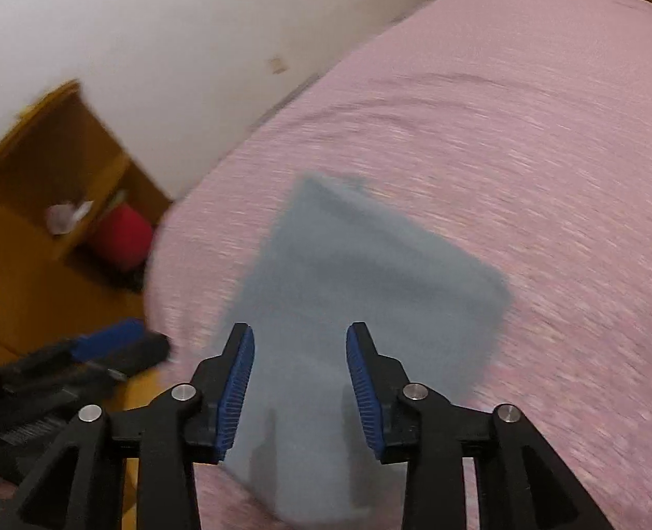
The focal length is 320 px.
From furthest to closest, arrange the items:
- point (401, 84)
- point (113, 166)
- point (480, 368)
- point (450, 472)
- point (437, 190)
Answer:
point (113, 166) → point (401, 84) → point (437, 190) → point (480, 368) → point (450, 472)

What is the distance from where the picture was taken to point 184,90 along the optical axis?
118.5 cm

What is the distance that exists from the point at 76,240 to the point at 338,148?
0.860 metres

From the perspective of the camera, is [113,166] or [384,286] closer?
[384,286]

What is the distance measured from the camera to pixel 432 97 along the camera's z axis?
35.2 cm

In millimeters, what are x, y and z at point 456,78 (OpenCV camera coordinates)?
(188, -257, 362)

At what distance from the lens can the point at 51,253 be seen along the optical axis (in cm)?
70.0

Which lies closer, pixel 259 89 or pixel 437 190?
pixel 437 190

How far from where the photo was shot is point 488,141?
27.4 centimetres

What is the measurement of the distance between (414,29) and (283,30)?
114.3cm

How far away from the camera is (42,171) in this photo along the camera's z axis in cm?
70.9

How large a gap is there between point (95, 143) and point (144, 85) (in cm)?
34.3

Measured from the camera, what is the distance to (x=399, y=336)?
0.201 m

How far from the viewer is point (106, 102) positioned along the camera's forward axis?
0.969 metres

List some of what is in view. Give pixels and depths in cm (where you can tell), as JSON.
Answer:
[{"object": "grey pants", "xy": [364, 316]}, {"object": "pink bed", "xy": [560, 160], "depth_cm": 22.7}, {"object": "open wooden cabinet", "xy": [58, 171], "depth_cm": 78.2}]

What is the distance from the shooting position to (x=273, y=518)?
154mm

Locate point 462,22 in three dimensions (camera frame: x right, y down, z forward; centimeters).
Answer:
(31.6, -52.7, 50.2)

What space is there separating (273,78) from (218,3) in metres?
0.510
